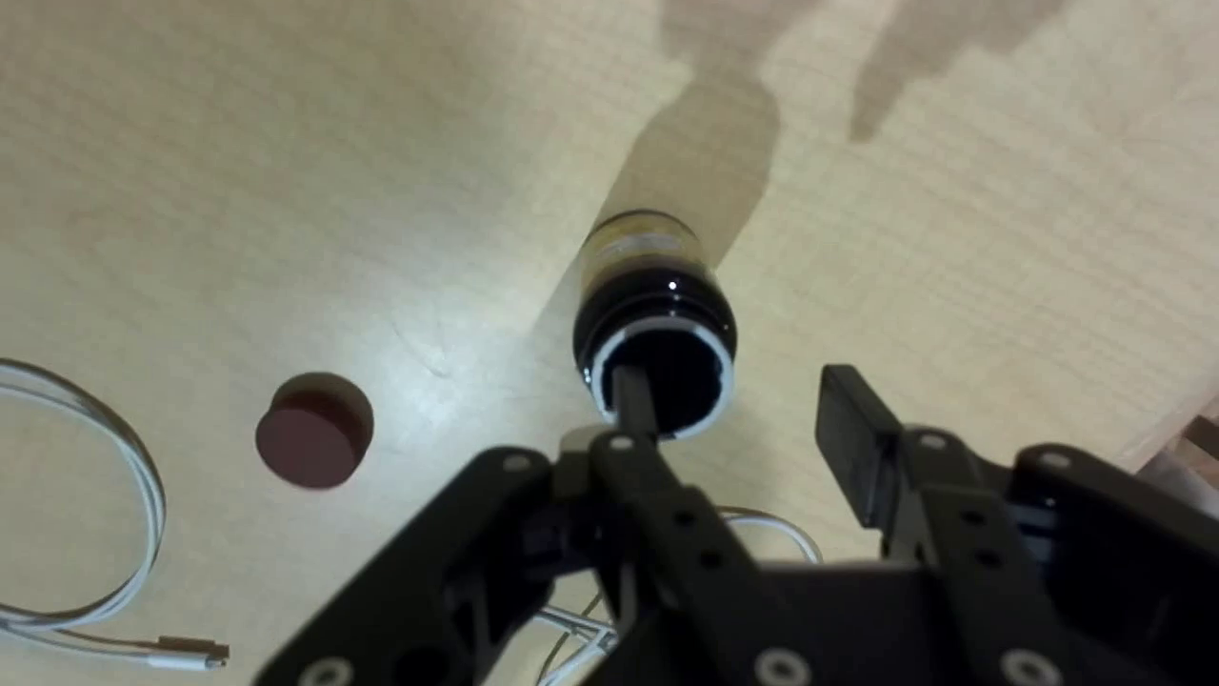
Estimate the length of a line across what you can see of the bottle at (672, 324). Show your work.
True span ≈ 4.3 cm
Edges: (575, 317), (736, 329)
Span in pixels = √((736 - 575)² + (329 - 317)²) = 161 px
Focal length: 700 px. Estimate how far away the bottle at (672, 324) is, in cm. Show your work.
Depth = focal length · true span / span in pixels = 700 · 4.3 / 161 = 18.7 cm
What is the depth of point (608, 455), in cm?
12.2
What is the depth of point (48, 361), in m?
0.268
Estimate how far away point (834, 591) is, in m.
0.092
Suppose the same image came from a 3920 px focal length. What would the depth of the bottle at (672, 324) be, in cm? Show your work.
Depth = focal length · true span / span in pixels = 3920 · 4.3 / 161 = 104.7 cm
